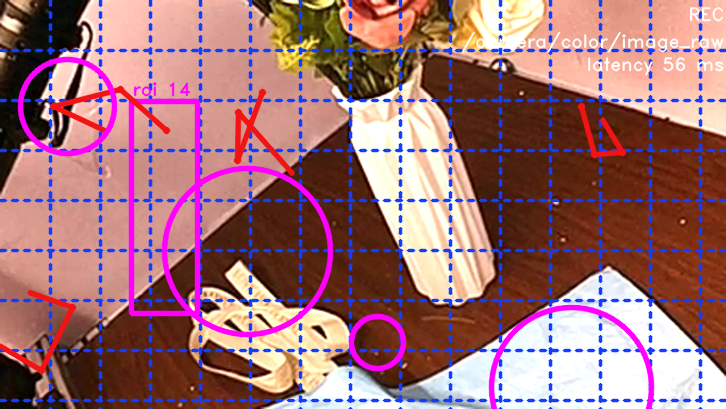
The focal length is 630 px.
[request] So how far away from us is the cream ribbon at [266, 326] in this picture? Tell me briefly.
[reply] Estimated at 65.3cm.
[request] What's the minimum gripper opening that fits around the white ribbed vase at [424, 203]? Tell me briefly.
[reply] I'd estimate 7.7cm.
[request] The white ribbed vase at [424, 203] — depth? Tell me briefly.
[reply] Looks like 50.8cm.
